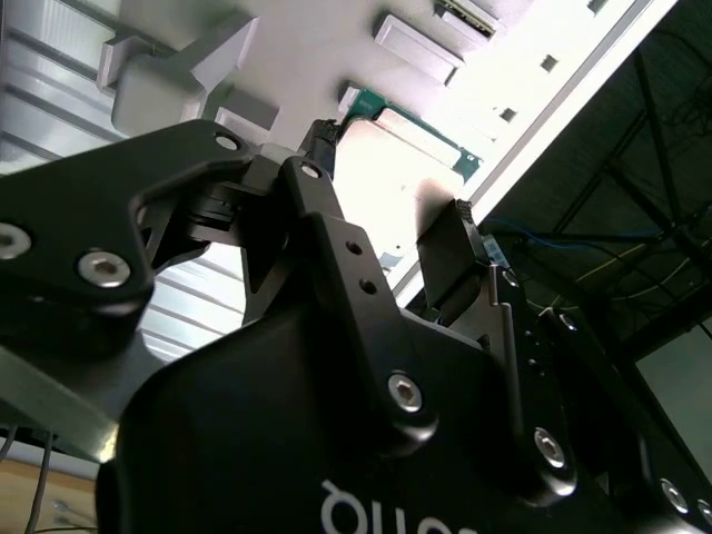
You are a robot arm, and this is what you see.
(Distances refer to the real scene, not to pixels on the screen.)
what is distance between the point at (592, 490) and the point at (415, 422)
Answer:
5 cm
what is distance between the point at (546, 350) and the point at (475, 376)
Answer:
2 cm
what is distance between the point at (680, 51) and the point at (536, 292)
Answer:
76 cm
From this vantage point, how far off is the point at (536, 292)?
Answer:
148 cm
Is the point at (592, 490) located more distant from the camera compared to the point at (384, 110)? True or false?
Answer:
False
